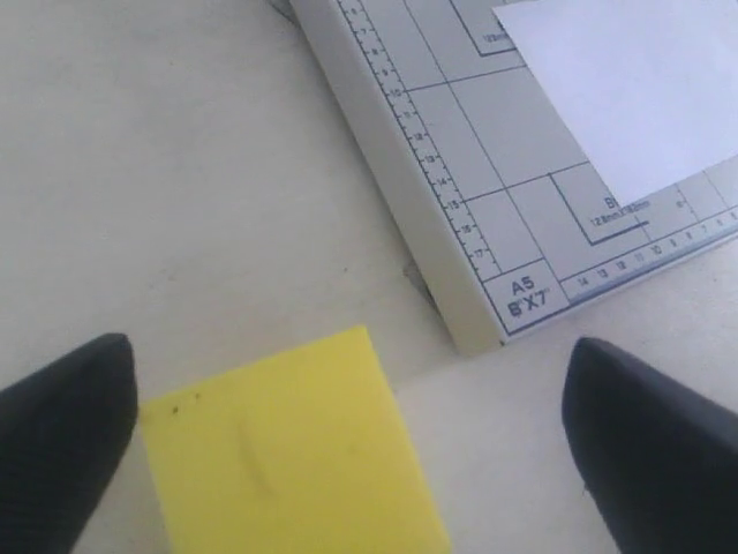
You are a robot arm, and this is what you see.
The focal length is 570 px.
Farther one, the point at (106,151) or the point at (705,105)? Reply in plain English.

Of the two, the point at (106,151) and the point at (705,105), the farther is the point at (705,105).

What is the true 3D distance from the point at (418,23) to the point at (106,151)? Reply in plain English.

Between the point at (418,23) and the point at (106,151), the distance is 13.4 cm.

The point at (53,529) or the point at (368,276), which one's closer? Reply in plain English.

When the point at (368,276) and the point at (53,529) are compared by distance to the camera, the closer is the point at (53,529).

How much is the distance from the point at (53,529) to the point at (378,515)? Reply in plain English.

A string stretched from the point at (53,529) to the point at (378,515) would measure 7.8 cm.

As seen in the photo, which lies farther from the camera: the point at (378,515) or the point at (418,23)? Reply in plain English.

Depth comparison of the point at (378,515) and the point at (418,23): the farther is the point at (418,23).

